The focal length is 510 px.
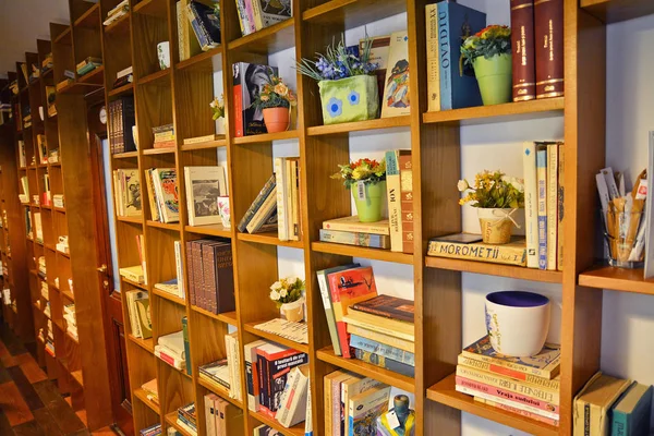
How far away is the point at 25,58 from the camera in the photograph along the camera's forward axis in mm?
4129

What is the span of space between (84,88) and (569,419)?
10.6 feet

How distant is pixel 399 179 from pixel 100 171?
9.06 ft

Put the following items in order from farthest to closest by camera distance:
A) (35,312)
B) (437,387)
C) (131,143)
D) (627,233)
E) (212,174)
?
(35,312) → (131,143) → (212,174) → (437,387) → (627,233)

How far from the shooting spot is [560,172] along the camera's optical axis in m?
1.03

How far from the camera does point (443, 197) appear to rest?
134cm

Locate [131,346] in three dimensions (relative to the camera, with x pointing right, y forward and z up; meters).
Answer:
(-1.11, 2.88, -0.73)

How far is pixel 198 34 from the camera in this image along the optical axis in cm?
197

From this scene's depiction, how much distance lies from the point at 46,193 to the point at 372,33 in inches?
143

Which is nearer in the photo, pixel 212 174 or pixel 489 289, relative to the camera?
pixel 489 289

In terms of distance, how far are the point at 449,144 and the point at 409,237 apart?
0.27 m

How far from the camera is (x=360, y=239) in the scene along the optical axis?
1.46m

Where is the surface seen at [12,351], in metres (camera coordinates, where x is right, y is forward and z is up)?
(-3.26, 5.25, -1.38)

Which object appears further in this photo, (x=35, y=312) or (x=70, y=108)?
(x=35, y=312)

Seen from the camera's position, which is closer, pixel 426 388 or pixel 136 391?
pixel 426 388

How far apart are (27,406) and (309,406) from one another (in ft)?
11.0

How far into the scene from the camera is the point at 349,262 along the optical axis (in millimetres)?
1715

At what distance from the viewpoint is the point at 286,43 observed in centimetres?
177

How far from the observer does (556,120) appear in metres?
1.21

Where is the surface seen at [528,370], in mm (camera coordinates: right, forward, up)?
(453, 1142, -342)

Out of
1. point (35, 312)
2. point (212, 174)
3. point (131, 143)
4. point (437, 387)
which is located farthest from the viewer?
point (35, 312)

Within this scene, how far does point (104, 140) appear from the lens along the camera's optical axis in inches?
135

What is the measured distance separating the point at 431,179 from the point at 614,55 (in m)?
0.48
